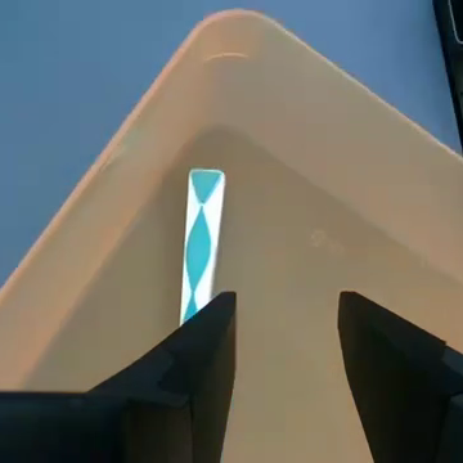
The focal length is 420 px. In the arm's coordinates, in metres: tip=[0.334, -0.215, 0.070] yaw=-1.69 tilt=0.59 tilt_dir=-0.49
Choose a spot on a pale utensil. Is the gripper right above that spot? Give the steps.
Pale utensil: at (203, 245)
Going straight down, the gripper lands at: (233, 311)
Gap right in the image ≈ -0.015 m
Gap up in the image ≈ 0.026 m
Image right, in the arm's axes = (cos(yaw), sin(yaw)) = (cos(-1.69), sin(-1.69)) = (-0.119, -0.993)
Image up, in the arm's axes = (-sin(yaw), cos(yaw)) = (0.993, -0.119)
Move = gap right × image right + gap up × image up = -0.015 × (-0.119, -0.993) + 0.026 × (0.993, -0.119) = (0.028, 0.012) m
New position = tip + move = (0.334, -0.215) + (0.028, 0.012) = (0.362, -0.203) m
Length of the move = √(0.028² + 0.012²) = 0.030 m
Lined up (within 0.02 m)? 0.030 ≥ 0.02, so no
